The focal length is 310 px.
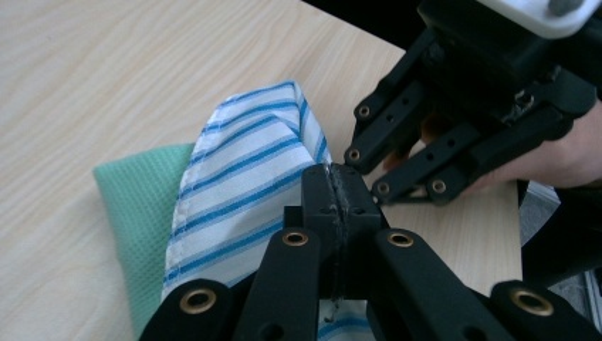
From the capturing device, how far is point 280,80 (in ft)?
0.876

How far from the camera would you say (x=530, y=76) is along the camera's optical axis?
0.316 ft

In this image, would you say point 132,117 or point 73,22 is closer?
point 132,117

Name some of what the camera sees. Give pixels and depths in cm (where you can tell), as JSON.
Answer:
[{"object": "striped cloth", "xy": [242, 185]}, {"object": "green cloth", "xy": [138, 213], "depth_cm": 15.6}]

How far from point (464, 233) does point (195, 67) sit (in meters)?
0.246

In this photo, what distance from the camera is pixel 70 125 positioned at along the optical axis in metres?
0.195

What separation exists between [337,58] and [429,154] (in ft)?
0.657

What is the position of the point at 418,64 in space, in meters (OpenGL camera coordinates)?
(0.055, 0.050, -0.145)

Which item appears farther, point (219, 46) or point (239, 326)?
point (219, 46)

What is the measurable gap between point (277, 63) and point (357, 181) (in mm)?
214

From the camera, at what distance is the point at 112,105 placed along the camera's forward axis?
0.694 ft

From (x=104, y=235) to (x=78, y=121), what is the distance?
84 mm

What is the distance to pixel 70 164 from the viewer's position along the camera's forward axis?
0.182 meters

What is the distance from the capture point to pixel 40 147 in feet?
0.600

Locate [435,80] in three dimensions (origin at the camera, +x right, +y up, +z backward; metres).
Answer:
(0.060, 0.041, -0.139)

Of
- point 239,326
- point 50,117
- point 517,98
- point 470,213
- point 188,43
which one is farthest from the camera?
point 188,43

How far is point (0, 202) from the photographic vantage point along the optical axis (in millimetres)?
161

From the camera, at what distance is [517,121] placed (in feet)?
0.399
